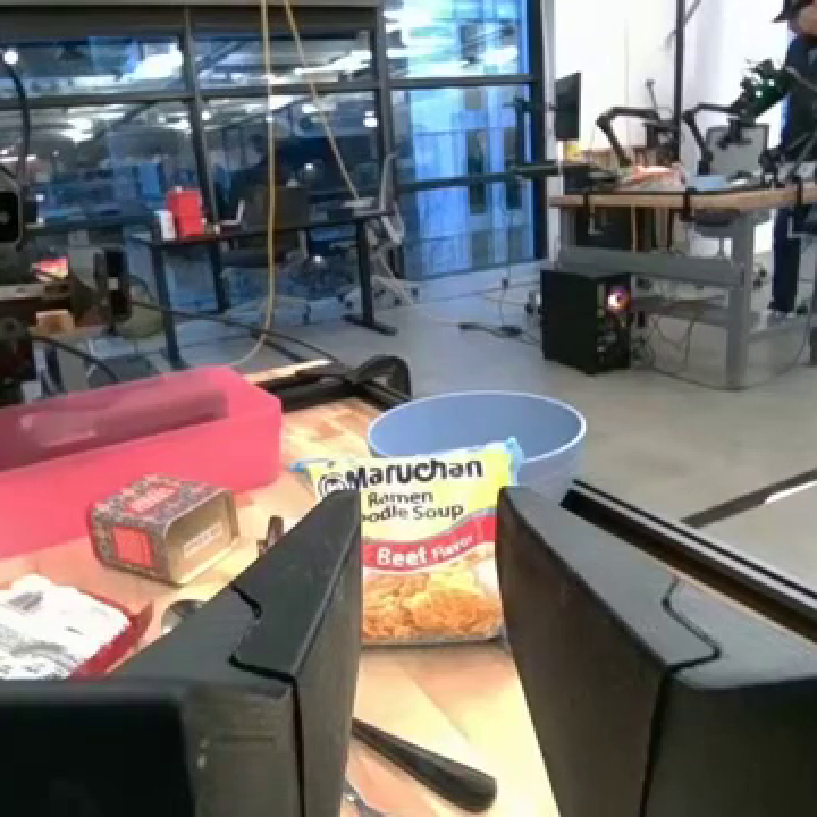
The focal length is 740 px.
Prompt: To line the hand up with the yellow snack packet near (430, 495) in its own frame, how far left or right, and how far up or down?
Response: Right: 1.9 centimeters / down: 13.4 centimeters

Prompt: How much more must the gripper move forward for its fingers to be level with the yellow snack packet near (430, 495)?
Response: Roughly 26.8 centimeters

